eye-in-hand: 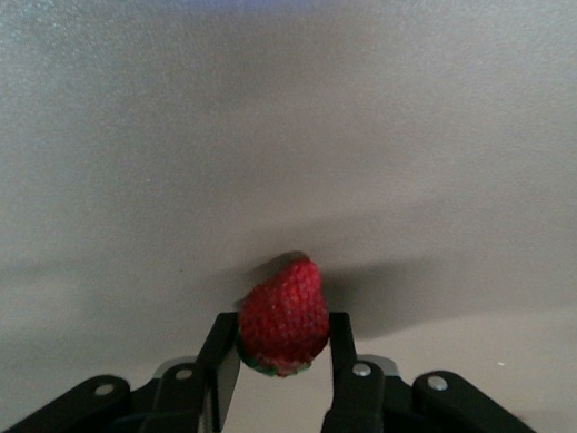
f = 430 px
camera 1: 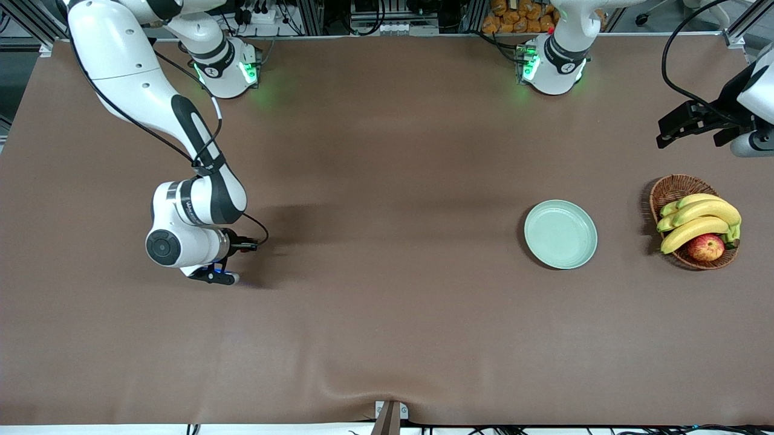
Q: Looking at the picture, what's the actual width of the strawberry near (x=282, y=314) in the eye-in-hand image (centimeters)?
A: 3.0
